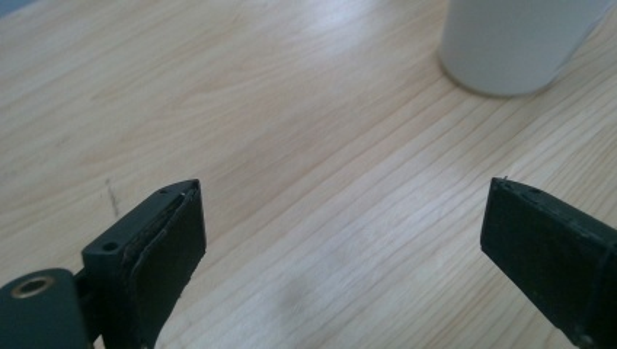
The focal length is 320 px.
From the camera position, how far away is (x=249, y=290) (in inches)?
6.16

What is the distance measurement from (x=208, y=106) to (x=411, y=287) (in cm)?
16.9

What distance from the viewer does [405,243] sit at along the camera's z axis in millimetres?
156

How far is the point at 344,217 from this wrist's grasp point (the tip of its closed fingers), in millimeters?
56

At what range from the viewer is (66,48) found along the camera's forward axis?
0.276 metres

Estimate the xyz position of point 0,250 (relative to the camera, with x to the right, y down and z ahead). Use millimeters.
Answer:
(-184, 46, 188)

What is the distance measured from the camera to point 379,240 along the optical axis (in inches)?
6.23

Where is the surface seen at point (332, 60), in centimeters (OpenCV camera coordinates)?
(1.7, -8.0, 22.1)

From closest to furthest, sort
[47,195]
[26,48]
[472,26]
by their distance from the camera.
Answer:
[472,26] → [47,195] → [26,48]

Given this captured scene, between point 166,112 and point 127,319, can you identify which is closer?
point 127,319

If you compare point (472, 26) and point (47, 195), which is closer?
point (472, 26)

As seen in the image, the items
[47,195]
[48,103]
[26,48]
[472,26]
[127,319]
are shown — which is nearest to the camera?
[127,319]

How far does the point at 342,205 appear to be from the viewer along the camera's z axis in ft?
0.557

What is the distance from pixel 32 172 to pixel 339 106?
8.37 inches

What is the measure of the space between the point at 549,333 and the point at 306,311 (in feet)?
0.336

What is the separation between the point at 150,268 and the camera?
0.066 meters

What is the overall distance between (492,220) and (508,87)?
0.416ft

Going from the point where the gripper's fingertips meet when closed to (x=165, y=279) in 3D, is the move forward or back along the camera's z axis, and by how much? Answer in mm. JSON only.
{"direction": "back", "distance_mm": 42}

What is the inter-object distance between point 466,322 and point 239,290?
0.346 ft

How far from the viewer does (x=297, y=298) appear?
0.151m

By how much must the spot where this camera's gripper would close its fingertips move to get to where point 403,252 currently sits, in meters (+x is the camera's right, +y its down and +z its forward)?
(0.037, 0.030, 0.040)

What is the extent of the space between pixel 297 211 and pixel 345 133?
57mm

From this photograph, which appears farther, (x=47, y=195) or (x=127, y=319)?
(x=47, y=195)

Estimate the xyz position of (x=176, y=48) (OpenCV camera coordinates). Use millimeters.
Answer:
(-106, -101, 253)

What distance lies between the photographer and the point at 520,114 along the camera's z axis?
179mm

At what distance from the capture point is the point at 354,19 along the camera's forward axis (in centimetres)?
23.7

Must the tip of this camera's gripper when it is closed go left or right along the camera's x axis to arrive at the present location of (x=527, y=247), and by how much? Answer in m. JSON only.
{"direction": "right", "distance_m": 0.044}
